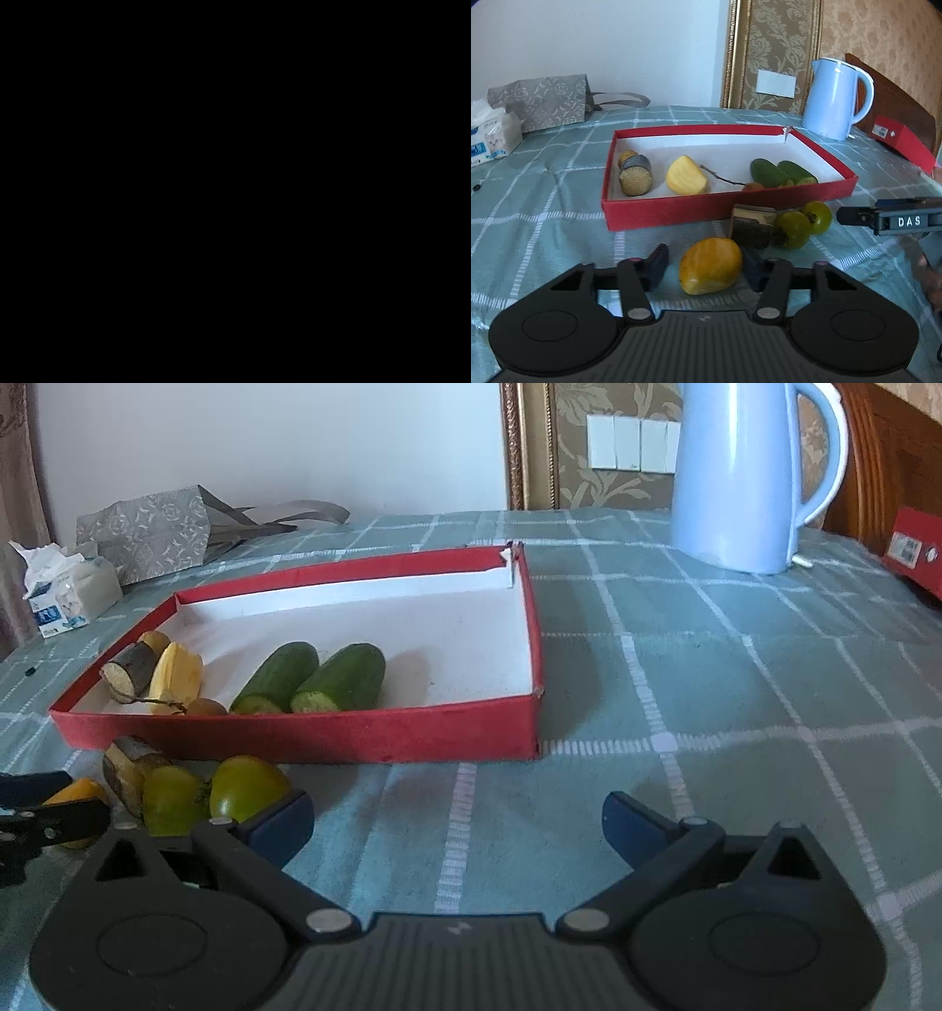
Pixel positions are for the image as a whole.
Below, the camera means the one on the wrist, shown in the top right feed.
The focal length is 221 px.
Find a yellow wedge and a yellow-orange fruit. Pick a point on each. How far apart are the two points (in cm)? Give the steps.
Yellow wedge: pixel (686, 177), depth ≈ 23.0 cm
Yellow-orange fruit: pixel (710, 266), depth ≈ 13.8 cm
Difference across the image ≈ 6.9 cm
Depth difference = 23.0 − 13.8 = 9.2 cm
Straight-line distance = √(difference across the image² + depth difference²) = √(6.9² + 9.2²) = 11.5 cm
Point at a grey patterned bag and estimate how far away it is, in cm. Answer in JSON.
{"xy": [542, 100], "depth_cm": 37.4}
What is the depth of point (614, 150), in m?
0.276
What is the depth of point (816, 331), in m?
0.048
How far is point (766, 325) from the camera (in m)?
0.056
